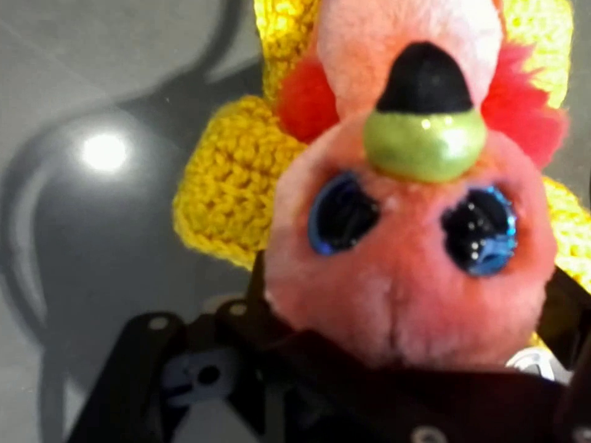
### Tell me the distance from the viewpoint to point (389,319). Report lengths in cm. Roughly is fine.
10

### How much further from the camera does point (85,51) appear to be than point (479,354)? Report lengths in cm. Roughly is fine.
14

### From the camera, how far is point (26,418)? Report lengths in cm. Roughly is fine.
24

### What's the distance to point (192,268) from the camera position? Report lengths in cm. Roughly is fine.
24

